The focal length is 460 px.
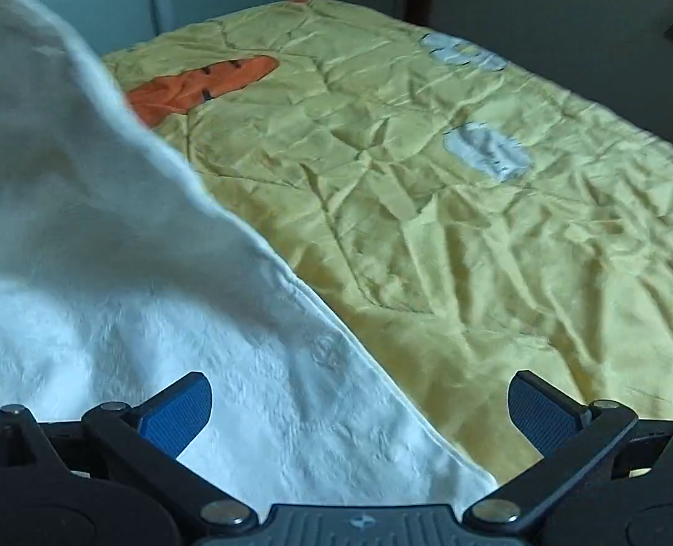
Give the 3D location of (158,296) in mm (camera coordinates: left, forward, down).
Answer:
(82, 203, 11)

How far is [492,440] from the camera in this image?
0.559 ft

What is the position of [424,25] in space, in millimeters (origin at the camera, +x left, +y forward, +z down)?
(-258, 1248, -758)

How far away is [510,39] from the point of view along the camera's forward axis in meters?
1.064

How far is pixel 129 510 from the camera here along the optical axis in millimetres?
54

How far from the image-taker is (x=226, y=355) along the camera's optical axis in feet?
0.640

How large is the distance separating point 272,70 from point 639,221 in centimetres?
33.6

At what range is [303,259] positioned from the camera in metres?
0.241

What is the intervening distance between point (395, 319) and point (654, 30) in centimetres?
103.4

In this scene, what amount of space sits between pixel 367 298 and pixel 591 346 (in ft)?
0.374

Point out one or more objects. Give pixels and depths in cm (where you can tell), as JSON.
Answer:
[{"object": "pants", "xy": [77, 251]}, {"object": "yellow quilt", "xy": [491, 226], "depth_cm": 25.6}]

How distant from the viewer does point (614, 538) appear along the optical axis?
0.044m

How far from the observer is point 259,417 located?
0.585 feet

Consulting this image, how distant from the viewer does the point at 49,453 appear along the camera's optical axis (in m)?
0.068

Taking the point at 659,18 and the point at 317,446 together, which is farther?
the point at 659,18

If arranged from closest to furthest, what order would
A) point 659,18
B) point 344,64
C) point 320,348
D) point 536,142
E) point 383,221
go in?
point 320,348 → point 383,221 → point 536,142 → point 344,64 → point 659,18

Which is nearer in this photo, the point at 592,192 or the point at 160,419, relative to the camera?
the point at 160,419

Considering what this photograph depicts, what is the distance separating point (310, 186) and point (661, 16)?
0.989 meters
